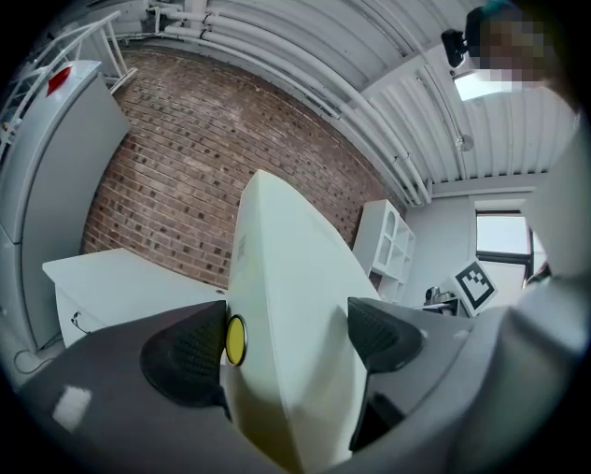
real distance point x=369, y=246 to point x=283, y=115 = 141.6 centimeters
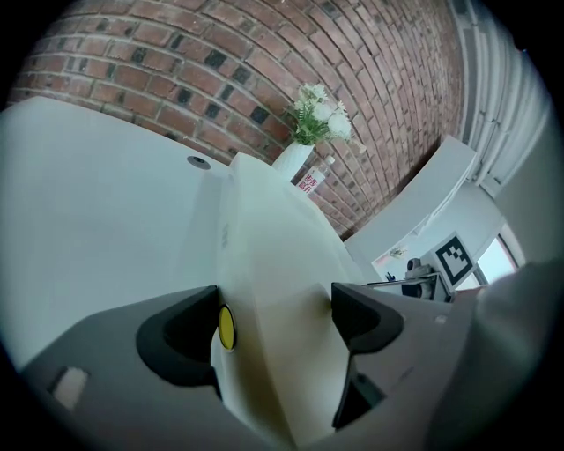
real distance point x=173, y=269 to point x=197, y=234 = 5.9 centimeters
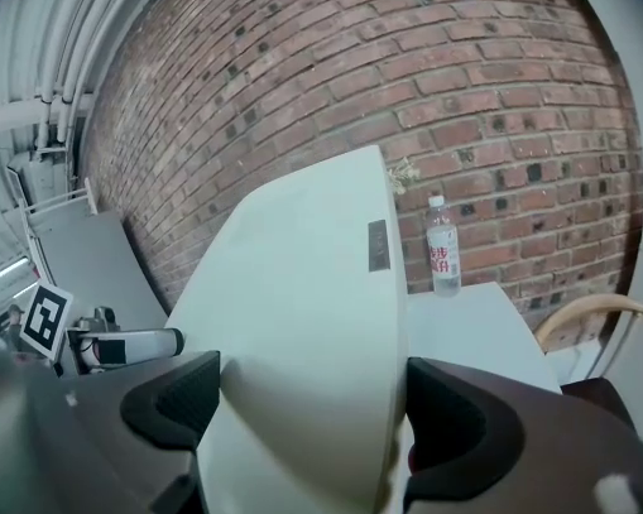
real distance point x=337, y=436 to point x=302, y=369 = 2.9 centimeters
